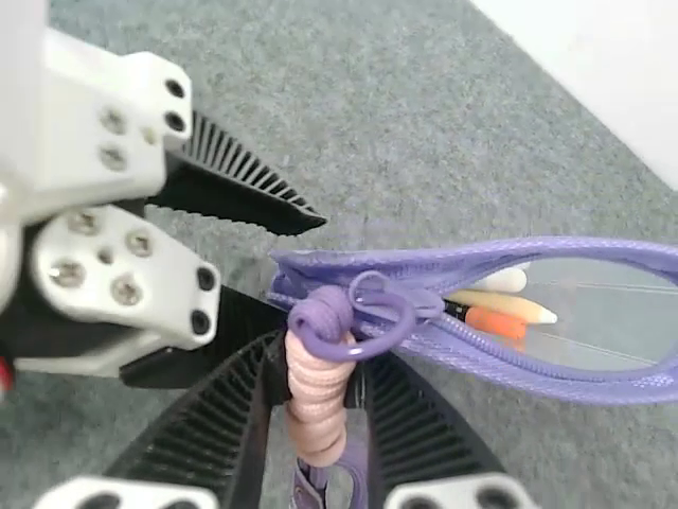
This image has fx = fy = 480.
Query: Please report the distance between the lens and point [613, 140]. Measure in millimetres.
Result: About 418 millimetres
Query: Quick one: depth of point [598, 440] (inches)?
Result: About 12.2 inches
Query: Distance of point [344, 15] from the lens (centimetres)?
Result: About 40.7 centimetres
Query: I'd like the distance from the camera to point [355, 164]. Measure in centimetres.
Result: About 35.2 centimetres
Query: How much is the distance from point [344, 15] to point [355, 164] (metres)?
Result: About 0.147 metres
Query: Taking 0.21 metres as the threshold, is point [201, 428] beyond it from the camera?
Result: Nope
